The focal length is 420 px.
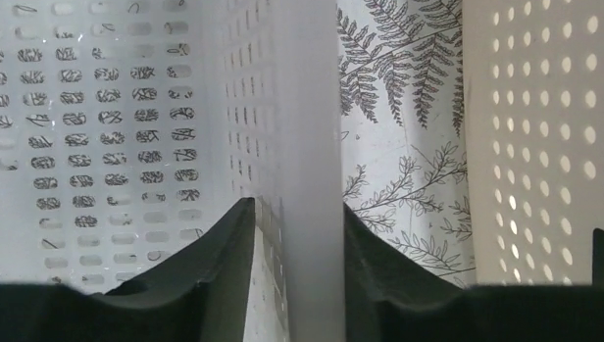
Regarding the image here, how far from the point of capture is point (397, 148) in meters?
0.209

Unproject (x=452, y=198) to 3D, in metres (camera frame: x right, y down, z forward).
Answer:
(0.077, 0.014, 0.216)

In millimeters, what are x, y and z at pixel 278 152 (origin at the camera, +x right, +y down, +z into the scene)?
(-6, -5, 108)

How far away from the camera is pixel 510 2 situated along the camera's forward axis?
15.0 centimetres

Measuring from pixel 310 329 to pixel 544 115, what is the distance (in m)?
0.102

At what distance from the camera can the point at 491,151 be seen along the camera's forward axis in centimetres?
17.8

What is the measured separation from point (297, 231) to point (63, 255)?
149mm

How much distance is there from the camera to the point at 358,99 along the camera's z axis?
20.2cm

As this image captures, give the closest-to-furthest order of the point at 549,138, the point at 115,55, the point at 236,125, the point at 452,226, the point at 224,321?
the point at 224,321
the point at 549,138
the point at 236,125
the point at 115,55
the point at 452,226

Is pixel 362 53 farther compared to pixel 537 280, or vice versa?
pixel 362 53

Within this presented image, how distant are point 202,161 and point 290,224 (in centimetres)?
10.3

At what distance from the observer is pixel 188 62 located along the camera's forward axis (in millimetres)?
190

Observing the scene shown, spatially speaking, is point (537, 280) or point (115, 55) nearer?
point (537, 280)

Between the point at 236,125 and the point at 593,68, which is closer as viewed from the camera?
the point at 593,68

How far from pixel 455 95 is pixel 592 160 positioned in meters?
0.095

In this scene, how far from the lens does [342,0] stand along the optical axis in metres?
0.194

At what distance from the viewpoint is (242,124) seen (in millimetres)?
151

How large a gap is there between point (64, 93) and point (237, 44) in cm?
9.6

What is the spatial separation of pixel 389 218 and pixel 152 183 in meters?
0.118

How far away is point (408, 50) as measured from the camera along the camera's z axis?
0.201m

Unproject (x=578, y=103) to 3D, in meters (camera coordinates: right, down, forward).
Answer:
(0.081, -0.020, 0.122)

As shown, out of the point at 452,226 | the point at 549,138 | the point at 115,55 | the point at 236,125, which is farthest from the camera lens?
the point at 452,226

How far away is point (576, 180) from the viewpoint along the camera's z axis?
12.7cm
